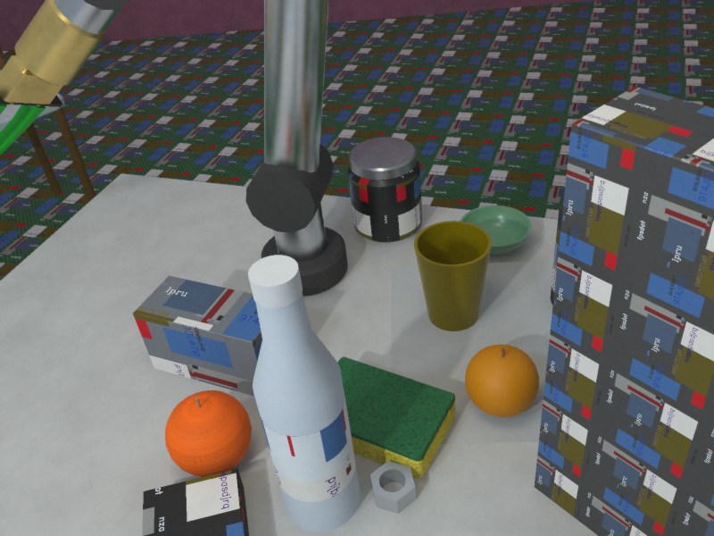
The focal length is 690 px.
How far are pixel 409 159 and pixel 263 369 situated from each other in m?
0.386

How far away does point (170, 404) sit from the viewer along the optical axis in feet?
2.115

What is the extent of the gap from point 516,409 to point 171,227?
51.2cm

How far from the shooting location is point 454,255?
693 mm

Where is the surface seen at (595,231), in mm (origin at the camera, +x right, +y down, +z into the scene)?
(128, -19, 370)

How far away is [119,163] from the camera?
2.601m

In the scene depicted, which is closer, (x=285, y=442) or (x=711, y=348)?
(x=711, y=348)

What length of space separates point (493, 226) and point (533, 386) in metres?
0.279

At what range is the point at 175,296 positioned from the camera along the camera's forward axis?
0.651 m

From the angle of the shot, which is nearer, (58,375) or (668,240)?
(668,240)

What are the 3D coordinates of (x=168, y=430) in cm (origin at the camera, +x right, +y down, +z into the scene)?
(-15.1, 12.9, 55.2)

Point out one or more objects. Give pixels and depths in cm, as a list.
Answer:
- cup [452, 282]: 63.5 cm
- sponge [394, 415]: 57.1 cm
- nut [395, 498]: 52.4 cm
- box [202, 332]: 61.2 cm

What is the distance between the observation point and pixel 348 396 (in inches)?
23.31

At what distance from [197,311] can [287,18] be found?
268 millimetres

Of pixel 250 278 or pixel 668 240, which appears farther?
pixel 250 278

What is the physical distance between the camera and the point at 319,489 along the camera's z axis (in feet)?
1.621

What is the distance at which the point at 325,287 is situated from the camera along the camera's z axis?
0.744 meters

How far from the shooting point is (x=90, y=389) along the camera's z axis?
2.196ft
